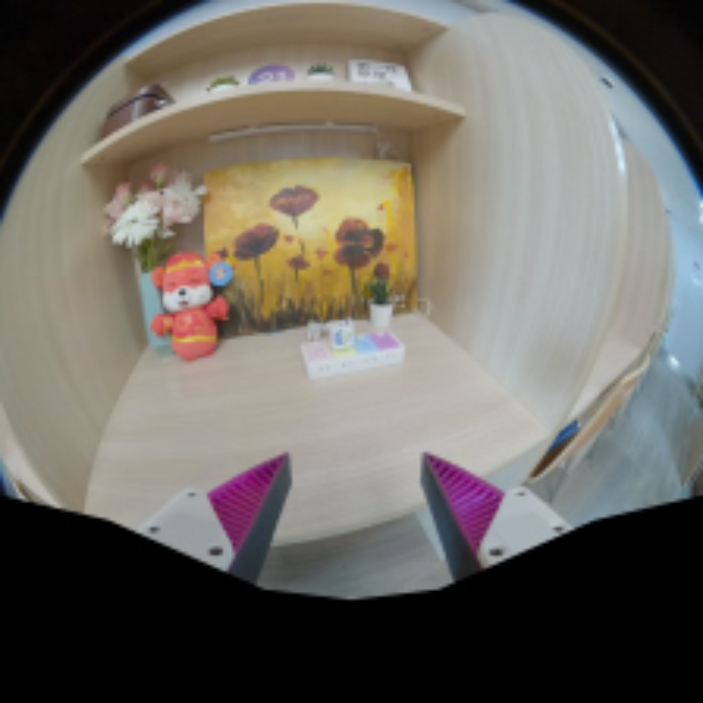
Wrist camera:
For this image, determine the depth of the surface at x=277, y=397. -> about 441 millimetres
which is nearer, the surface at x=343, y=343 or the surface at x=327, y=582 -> the surface at x=343, y=343
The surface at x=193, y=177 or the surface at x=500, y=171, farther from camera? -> the surface at x=193, y=177
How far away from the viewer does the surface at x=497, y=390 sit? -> about 440 millimetres
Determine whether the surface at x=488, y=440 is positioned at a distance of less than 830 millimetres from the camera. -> yes
